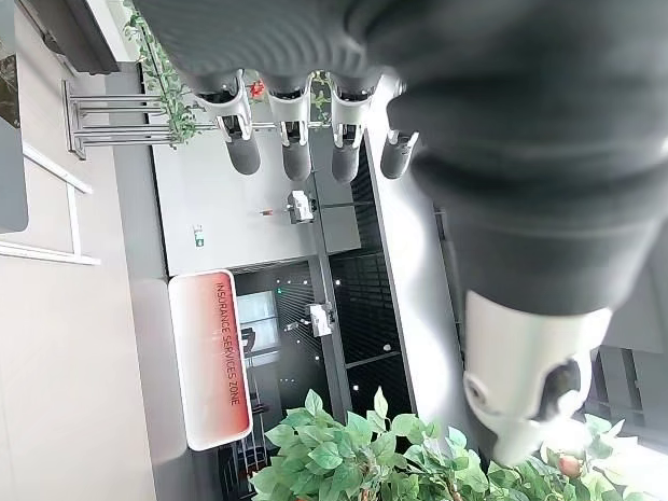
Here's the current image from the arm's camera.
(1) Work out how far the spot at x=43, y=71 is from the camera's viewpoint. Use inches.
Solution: 53.2 inches
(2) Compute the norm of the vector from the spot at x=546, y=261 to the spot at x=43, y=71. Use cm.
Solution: 186.3 centimetres
